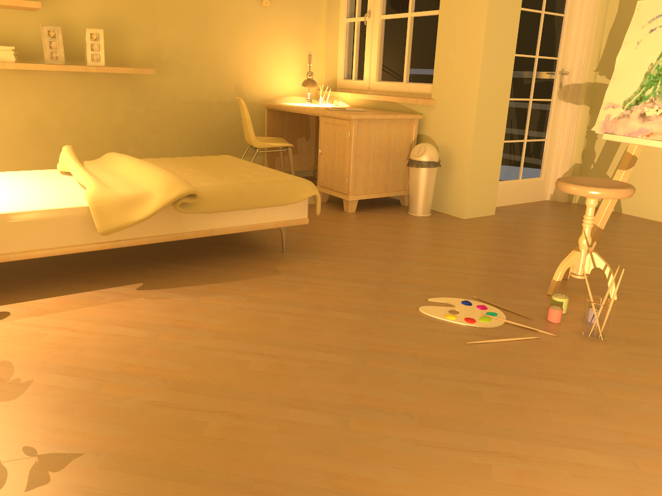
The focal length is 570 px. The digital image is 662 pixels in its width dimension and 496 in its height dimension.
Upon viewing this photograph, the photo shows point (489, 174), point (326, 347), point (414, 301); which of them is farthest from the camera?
point (489, 174)

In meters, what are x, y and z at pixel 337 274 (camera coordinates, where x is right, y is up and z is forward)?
(0.03, -0.14, 2.96)

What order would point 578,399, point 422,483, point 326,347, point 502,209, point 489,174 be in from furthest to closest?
1. point 502,209
2. point 489,174
3. point 326,347
4. point 578,399
5. point 422,483

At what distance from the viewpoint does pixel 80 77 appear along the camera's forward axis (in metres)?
4.38

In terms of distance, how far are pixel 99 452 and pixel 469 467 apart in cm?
98

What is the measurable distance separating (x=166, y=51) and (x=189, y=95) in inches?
15.4

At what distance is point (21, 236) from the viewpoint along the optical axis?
244cm

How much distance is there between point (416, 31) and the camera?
4.64 m

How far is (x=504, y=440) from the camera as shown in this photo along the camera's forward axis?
64.8 inches

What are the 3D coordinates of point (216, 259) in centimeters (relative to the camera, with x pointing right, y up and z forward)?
(-62, -6, 312)

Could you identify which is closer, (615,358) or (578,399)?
(578,399)

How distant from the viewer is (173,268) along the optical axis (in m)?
2.94

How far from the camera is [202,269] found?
295 cm

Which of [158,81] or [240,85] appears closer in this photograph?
[158,81]

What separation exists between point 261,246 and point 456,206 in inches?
65.8

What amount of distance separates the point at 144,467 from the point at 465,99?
135 inches

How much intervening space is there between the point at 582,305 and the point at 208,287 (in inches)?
69.4

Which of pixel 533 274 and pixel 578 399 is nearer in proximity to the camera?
pixel 578 399

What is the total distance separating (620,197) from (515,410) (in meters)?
1.29

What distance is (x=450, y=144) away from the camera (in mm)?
4286

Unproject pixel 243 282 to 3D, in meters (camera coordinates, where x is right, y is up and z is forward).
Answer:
(-0.43, -0.17, 2.79)

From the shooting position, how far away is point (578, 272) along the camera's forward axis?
2.83m

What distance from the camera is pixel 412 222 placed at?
4.10 m
